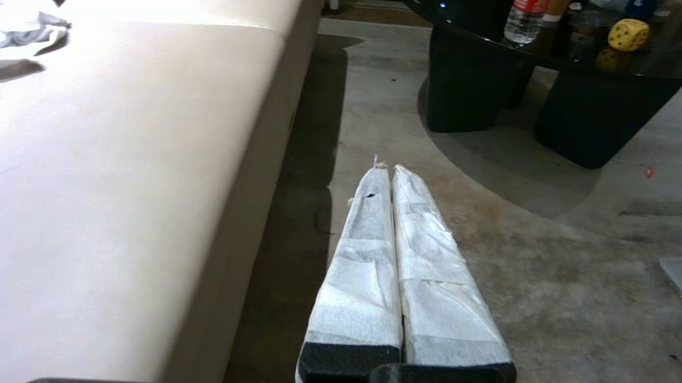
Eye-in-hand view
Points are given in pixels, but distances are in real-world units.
distance from point <220, 178> to point <277, 127> is roughly 333 millimetres
Relative to the camera, point <35, 369> sits at a depth of 280 millimetres.
Looking through the camera, point <591, 15> is about 960 millimetres away.
